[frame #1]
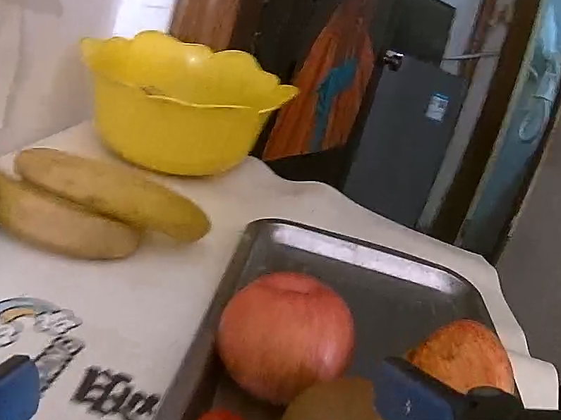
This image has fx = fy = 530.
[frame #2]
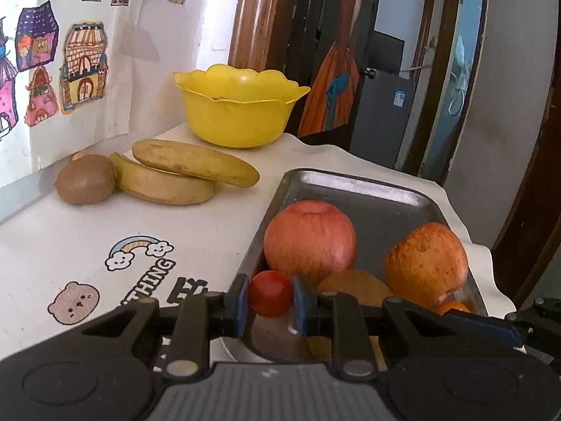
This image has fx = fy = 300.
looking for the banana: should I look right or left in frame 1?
left
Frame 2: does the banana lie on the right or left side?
left
